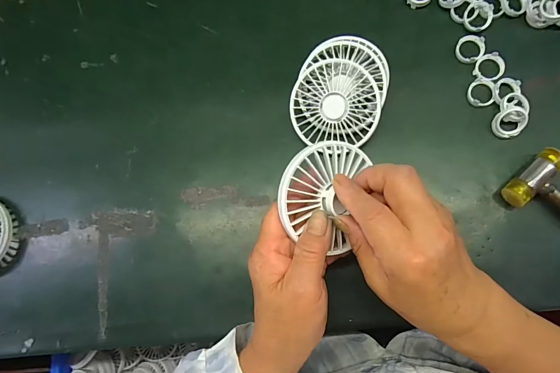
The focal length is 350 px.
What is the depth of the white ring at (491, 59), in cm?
35.3
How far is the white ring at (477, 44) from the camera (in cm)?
35.5
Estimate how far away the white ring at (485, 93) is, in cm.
34.9
